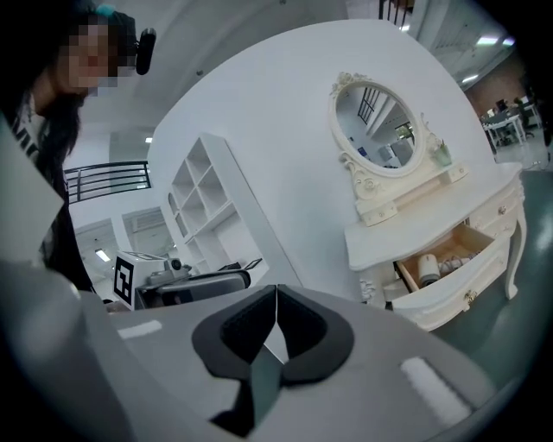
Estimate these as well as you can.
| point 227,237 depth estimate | 50 in |
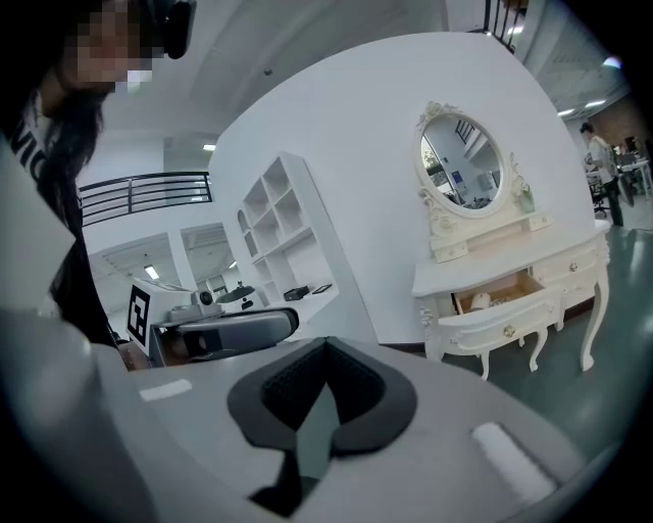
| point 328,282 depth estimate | 54 in |
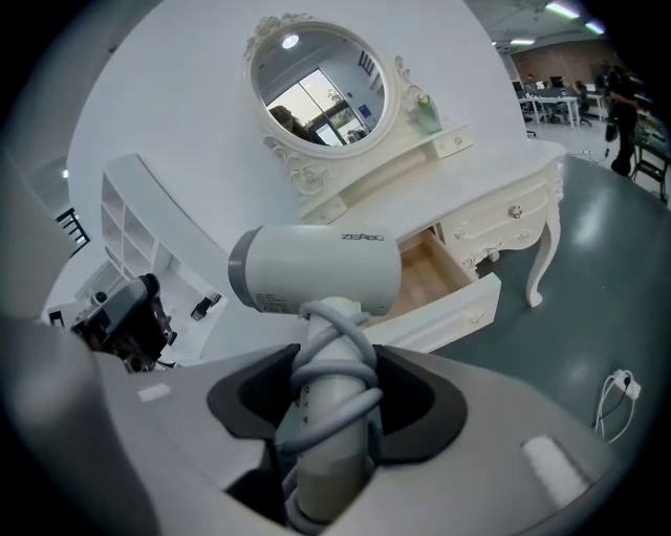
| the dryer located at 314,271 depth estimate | 4 in |
